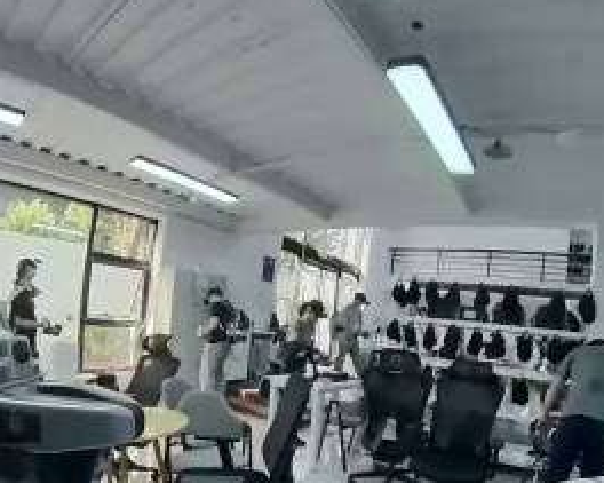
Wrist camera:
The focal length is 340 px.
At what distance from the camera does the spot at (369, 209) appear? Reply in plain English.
In this image, the depth of the spot at (369, 209) is roughly 452 cm.
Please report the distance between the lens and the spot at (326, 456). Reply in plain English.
The distance from the camera to the spot at (326, 456) is 280 cm.
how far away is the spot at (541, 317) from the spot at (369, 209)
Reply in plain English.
The direct distance between the spot at (369, 209) and the spot at (541, 317) works out to 254 cm.
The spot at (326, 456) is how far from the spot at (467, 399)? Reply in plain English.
The estimated distance from the spot at (326, 456) to the spot at (467, 399) is 152 cm.
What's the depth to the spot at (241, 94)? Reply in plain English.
Measured from the camera, the spot at (241, 94) is 274 cm away.
